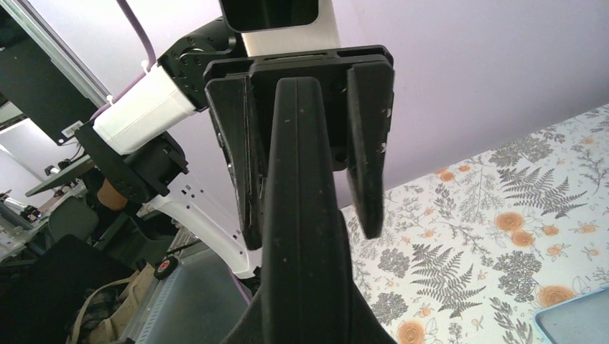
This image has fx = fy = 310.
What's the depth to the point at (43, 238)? 268.6 centimetres
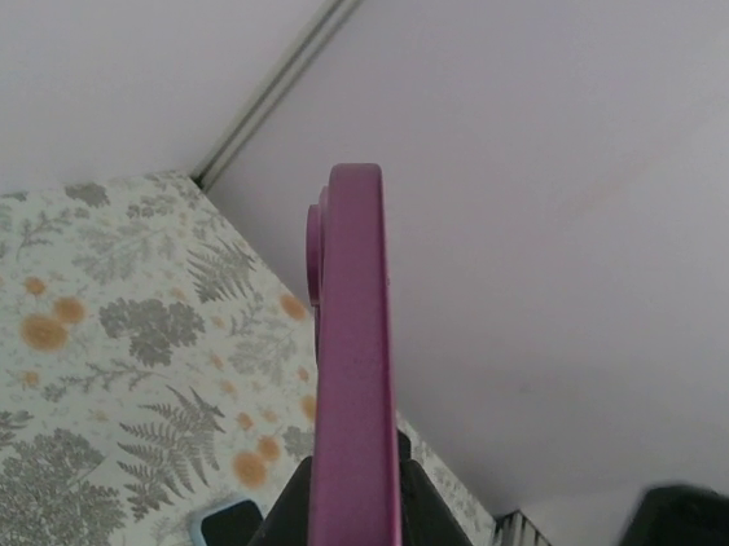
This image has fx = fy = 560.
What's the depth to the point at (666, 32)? 65.8 centimetres
